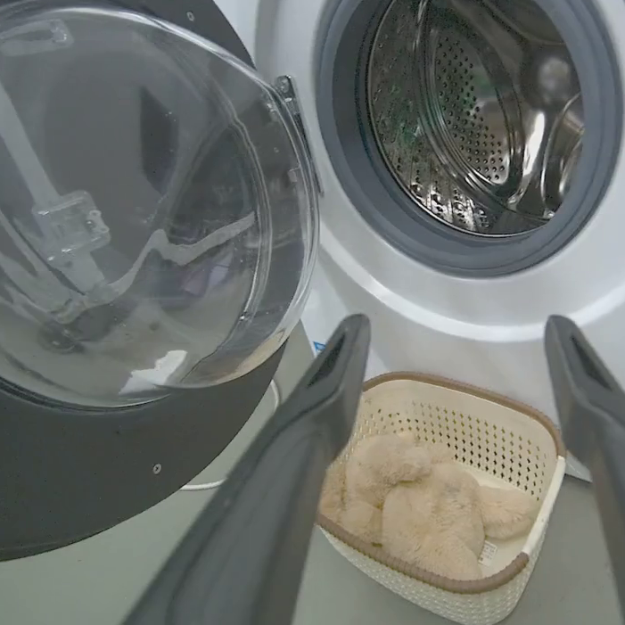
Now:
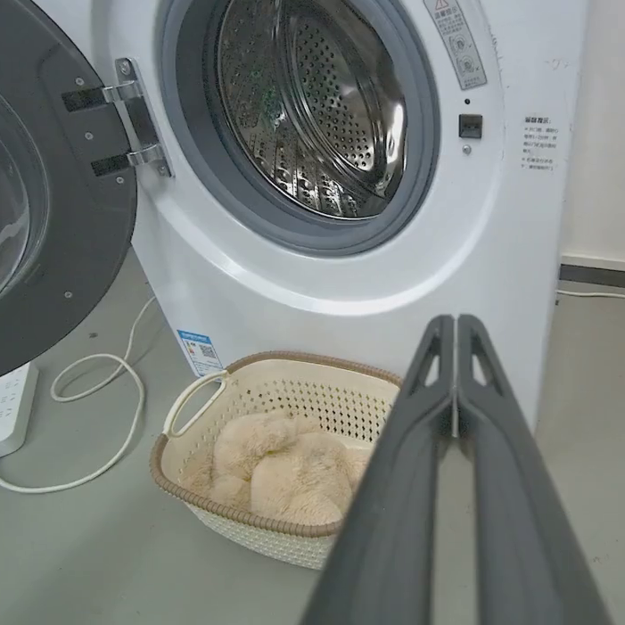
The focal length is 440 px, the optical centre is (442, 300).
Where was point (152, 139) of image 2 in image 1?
[306, 156]
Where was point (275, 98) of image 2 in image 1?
[412, 113]
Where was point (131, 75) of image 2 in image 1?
[289, 92]
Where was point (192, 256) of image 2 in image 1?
[334, 272]
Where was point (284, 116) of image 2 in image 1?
[420, 131]
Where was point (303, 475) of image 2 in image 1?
[437, 512]
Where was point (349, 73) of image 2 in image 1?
[489, 83]
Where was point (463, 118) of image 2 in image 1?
out of view
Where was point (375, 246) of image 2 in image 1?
[529, 266]
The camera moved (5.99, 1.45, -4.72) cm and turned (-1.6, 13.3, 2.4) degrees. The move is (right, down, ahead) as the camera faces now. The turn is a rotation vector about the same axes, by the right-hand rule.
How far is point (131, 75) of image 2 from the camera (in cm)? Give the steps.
Same point in image 1: (289, 92)
Lens distortion: too large to triangulate
Depth by eye ~ 50.3 cm
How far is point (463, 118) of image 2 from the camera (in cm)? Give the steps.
Same point in image 1: out of view, so can't triangulate
Depth by eye ~ 41.7 cm
